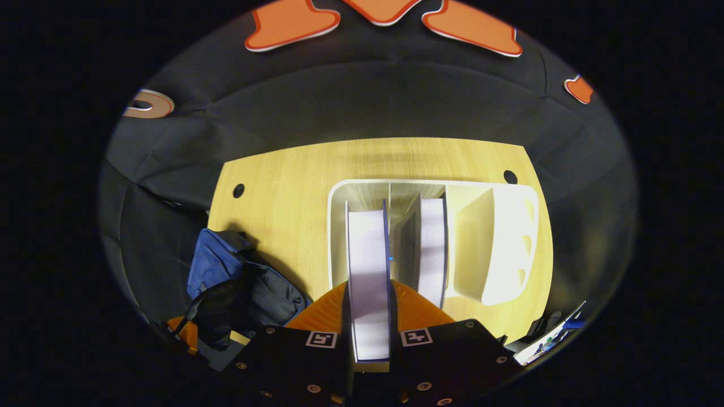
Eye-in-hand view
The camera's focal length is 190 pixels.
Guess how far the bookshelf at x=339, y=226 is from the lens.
12.3 inches.

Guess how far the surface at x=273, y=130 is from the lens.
15.1 inches.

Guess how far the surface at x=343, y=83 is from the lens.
9.2 inches.

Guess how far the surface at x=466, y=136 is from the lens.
17.0 inches.

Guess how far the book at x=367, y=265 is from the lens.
5.5 inches.

